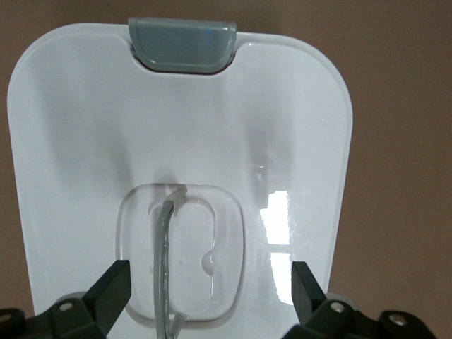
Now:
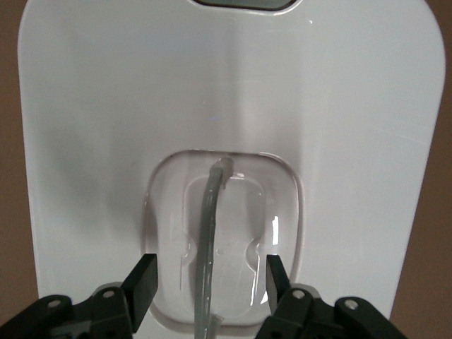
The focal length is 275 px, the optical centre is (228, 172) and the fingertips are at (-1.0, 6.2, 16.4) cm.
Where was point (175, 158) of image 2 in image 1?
[140, 190]
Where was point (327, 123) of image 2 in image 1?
[260, 161]
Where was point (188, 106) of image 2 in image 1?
[148, 150]
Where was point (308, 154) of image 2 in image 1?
[248, 185]
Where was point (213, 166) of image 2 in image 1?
[167, 198]
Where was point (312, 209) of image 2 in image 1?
[253, 227]
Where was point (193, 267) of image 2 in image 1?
[155, 276]
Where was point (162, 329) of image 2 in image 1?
[136, 325]
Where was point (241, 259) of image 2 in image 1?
[198, 267]
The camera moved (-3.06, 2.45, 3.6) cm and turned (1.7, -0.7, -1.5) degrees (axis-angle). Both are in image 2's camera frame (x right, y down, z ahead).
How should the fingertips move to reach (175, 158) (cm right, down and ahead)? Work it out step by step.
In image 1: (140, 190)
Lens distortion: small
Without the rotation = (140, 190) rotated by (-1.7, 0.7, 1.5) degrees = (143, 196)
Shift in y = 196 - 158 = 38 px
Pixels from centre = 196 - 172 = 24 px
Depth = (focal length * move down - pixels from centre * move ahead) / shift = (275 * 2.45 - 24 * 3.6) / 38 = (673.75 - 86.4) / 38 = 587.35 / 38 = 15.5 cm
Right of the camera = (x - centre x) * depth / focal length = (175 - 228) * 15.5 / 275 = -3.0 cm
Down from the camera = (y - centre y) * depth / focal length = (158 - 172) * 15.5 / 275 = -0.8 cm
Offset = (right, down, depth) - fingertips = (-3.0, -0.8, 15.5) - (-1.0, 6.2, 16.4) = (-2.0, -7.0, -0.9) cm
Would the fingertips close on that exact spot? no
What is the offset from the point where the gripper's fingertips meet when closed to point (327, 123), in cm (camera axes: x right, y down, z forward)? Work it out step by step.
In image 1: (260, 161)
Lens distortion: small
Without the rotation = (260, 161) rotated by (-1.7, 0.7, 1.5) degrees = (264, 170)
Shift in x = 264 - 327 = -63 px
Pixels from centre = 264 - 228 = 36 px
Depth = (focal length * move right - pixels from centre * move ahead) / shift = (275 * (-3.06) - 36 * 3.6) / (-63) = (-841.5 - 129.6) / (-63) = -971.1 / (-63) = 15.4 cm
Right of the camera = (x - centre x) * depth / focal length = (327 - 228) * 15.4 / 275 = 5.5 cm
Down from the camera = (y - centre y) * depth / focal length = (123 - 172) * 15.4 / 275 = -2.7 cm
Offset = (right, down, depth) - fingertips = (5.5, -2.7, 15.4) - (-1.0, 6.2, 16.4) = (6.5, -8.9, -1.0) cm
Would the fingertips close on that exact spot? no
